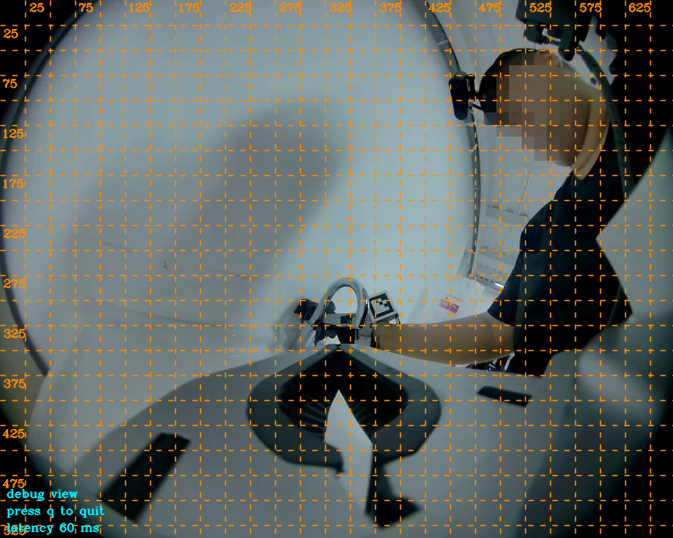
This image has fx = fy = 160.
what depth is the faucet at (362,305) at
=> It's about 29.7 cm away.
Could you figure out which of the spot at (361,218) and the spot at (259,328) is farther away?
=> The spot at (361,218) is deeper.
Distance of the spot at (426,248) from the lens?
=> Roughly 96.6 cm.
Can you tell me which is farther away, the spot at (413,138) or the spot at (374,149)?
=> The spot at (413,138) is the farther one.
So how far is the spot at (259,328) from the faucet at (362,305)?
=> 27.2 cm
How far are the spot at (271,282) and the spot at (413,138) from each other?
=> roughly 78.6 cm
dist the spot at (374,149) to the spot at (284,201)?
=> They're about 34.4 cm apart.
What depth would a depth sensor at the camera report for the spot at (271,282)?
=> I'd say 36.2 cm.
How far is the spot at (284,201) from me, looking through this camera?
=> Approximately 32.2 cm.
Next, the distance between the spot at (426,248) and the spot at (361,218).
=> Straight line: 70.2 cm.
